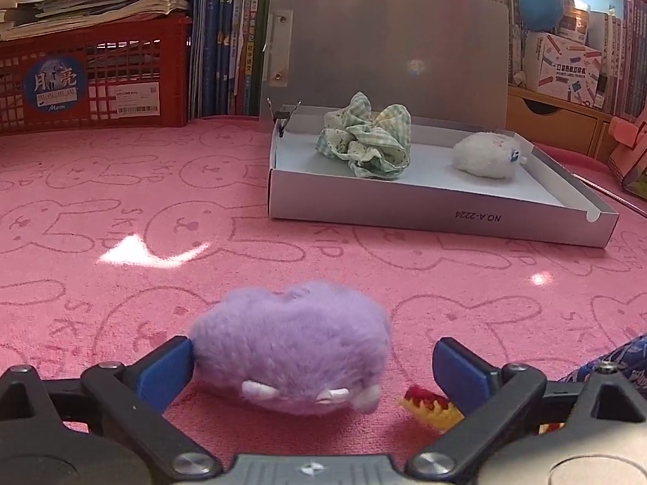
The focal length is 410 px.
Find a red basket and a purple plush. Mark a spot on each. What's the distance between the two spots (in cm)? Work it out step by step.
Red basket: pixel (70, 79), depth ≈ 42.5 cm
Purple plush: pixel (291, 351), depth ≈ 12.5 cm
Difference across the image ≈ 39.6 cm
Depth difference = 42.5 - 12.5 = 30.0 cm
Distance = √(difference across the image² + depth difference²) = √(39.6² + 30.0²) = 49.7 cm
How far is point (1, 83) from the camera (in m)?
0.407
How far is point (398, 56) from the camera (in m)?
0.457
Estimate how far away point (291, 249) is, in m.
0.250
